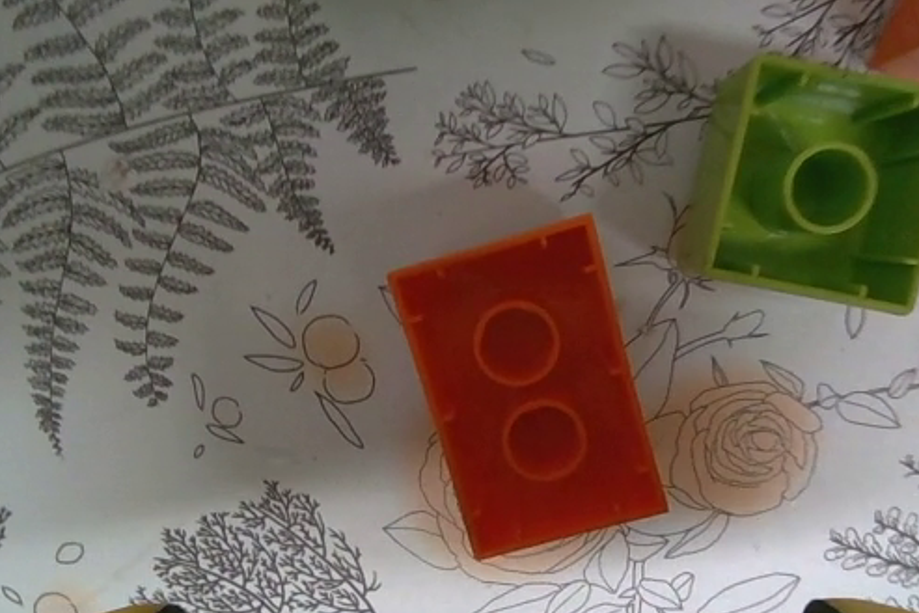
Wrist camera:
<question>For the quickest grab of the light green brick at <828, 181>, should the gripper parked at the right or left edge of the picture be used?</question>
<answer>right</answer>
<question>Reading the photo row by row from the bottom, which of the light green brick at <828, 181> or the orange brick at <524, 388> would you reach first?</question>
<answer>the orange brick</answer>
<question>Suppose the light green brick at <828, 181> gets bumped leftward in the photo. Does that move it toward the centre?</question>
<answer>yes</answer>
